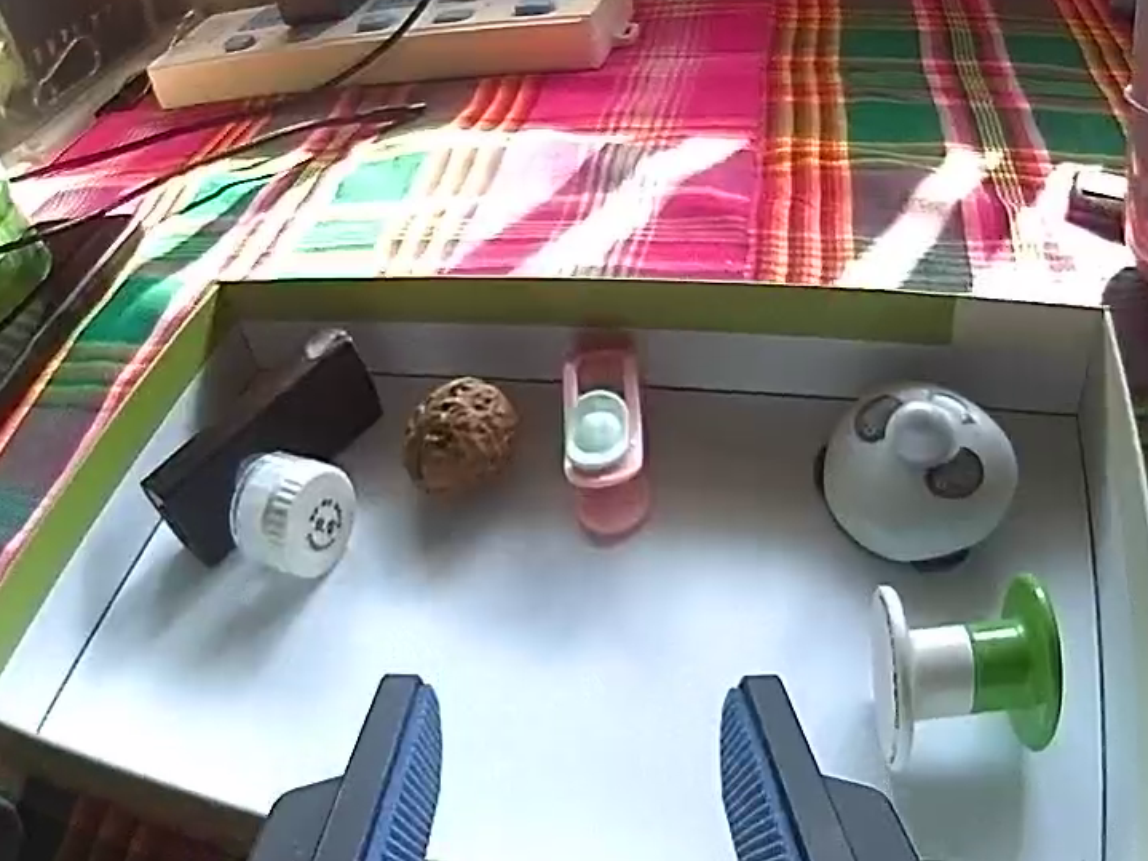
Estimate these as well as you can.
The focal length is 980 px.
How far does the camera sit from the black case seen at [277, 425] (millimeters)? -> around 239 millimeters
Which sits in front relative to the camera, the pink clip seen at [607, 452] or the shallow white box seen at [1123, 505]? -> the shallow white box
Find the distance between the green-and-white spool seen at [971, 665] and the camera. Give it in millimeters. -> around 159 millimeters
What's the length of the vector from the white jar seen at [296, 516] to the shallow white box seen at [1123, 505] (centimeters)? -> around 17.8 centimeters
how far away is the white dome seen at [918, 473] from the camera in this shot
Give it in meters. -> around 0.199 meters
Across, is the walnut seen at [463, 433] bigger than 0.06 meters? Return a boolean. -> false
